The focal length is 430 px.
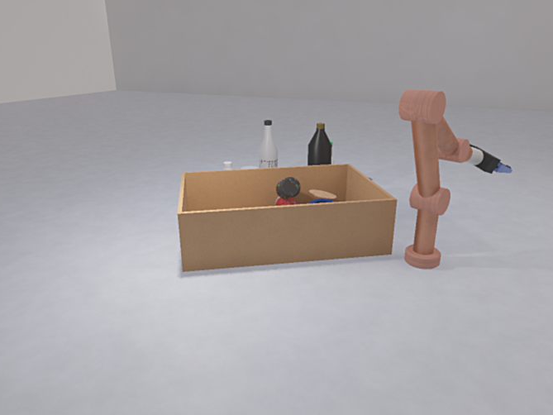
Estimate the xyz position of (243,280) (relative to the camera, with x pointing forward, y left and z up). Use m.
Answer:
(1.121, 0.087, -0.191)

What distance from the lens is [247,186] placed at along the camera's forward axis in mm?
1522

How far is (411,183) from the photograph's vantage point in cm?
191.6

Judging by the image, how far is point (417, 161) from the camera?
107.4 cm

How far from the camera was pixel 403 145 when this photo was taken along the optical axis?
2649 mm

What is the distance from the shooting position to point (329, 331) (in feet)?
3.027

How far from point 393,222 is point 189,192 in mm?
695

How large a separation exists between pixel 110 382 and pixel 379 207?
793mm

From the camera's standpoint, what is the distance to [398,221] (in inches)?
58.84

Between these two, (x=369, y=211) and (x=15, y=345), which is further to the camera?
(x=369, y=211)

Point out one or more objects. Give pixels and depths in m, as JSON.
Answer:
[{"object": "jar", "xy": [288, 188], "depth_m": 1.392}]

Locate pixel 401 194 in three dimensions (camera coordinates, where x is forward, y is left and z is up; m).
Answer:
(1.768, -0.509, 0.052)

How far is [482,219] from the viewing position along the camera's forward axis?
4.965 feet

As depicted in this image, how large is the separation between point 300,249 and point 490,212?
81.1cm

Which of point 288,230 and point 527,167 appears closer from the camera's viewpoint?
point 288,230

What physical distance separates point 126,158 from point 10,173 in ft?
1.860

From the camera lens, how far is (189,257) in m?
1.154

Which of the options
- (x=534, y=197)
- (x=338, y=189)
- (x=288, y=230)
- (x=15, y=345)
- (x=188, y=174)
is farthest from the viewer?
(x=534, y=197)
